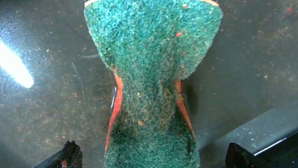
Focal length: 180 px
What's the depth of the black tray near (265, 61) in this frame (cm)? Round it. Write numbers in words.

eleven centimetres

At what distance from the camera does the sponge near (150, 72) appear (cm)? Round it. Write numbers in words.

eight centimetres

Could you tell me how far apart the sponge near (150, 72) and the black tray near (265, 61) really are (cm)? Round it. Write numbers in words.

eight centimetres

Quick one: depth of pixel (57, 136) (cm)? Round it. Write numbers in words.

twelve centimetres

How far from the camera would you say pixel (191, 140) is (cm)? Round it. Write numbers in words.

nine centimetres

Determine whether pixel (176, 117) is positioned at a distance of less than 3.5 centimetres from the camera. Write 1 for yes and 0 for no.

0

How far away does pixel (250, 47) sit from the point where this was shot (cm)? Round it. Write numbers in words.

eleven centimetres

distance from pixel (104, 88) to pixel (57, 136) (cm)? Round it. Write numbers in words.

five centimetres

